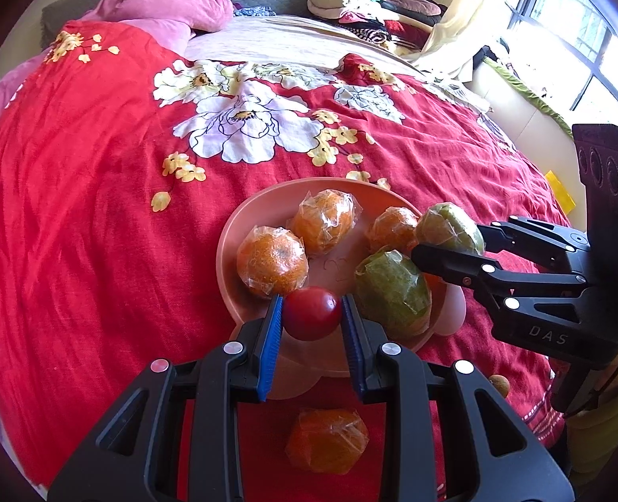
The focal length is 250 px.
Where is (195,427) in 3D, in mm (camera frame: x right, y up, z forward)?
(-29, -45, 45)

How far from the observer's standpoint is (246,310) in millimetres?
124

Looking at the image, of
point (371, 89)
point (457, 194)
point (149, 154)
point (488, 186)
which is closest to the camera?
point (149, 154)

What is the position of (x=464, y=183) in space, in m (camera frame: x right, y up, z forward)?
(0.188, 0.080, 0.244)

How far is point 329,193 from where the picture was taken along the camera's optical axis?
6.00 inches

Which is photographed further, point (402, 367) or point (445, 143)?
point (445, 143)

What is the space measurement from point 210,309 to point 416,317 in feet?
0.380

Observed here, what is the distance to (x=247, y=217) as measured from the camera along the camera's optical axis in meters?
0.147

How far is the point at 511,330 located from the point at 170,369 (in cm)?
13.2

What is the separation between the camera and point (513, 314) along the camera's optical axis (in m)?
0.073

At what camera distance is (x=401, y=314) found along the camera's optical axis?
0.126 metres

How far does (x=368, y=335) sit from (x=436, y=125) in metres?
0.364

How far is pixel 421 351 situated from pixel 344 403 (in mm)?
62

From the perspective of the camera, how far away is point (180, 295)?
0.411 ft

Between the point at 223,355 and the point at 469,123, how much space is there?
0.539 meters

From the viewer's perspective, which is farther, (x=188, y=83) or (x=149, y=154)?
(x=188, y=83)

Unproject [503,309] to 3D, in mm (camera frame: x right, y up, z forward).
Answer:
(84, -26, 79)

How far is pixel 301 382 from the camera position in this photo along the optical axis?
108mm

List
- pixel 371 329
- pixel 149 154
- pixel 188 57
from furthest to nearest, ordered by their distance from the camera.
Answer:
1. pixel 188 57
2. pixel 149 154
3. pixel 371 329

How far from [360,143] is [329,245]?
0.135 m

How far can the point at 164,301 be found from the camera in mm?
122

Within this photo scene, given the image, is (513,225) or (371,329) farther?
(513,225)

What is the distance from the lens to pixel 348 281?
0.515 feet
